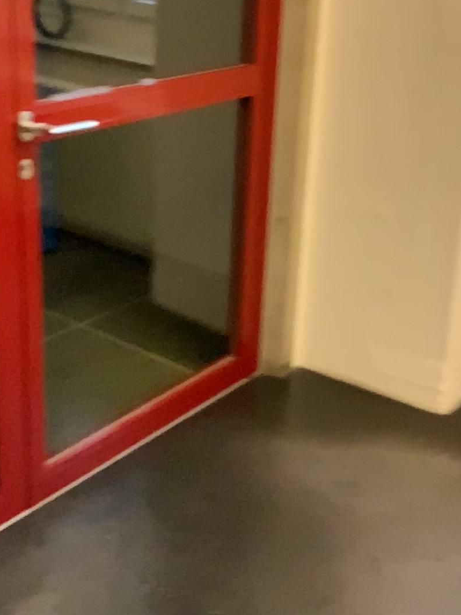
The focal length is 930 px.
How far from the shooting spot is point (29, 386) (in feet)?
7.86

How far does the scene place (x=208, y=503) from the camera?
2.61m

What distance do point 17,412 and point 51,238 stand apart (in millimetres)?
1920

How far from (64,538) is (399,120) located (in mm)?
1542

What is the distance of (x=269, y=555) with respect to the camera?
7.93 ft

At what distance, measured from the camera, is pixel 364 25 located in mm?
2775

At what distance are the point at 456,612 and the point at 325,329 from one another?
46.3 inches

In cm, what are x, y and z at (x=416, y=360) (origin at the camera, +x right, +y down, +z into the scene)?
(61, 17, 307)

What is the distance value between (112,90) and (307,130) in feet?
2.56

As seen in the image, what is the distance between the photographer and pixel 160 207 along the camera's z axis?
12.0 feet

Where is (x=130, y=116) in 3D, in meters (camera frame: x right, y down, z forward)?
(-0.26, -0.48, 2.34)

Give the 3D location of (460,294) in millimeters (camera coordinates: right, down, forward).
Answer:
(730, -40, 2957)

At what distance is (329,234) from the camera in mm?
3100

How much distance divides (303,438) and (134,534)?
0.70 m

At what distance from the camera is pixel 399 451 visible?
9.50 feet

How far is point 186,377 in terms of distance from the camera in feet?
10.4

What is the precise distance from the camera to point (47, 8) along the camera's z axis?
3.98 m
